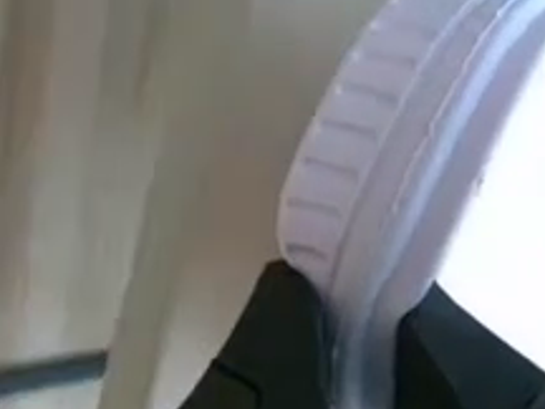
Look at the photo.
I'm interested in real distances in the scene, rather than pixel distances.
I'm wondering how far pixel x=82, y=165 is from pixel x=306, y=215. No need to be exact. 0.24 m.
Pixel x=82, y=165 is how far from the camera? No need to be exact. 0.33 m.
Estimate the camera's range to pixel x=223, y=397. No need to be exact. 0.07 m.
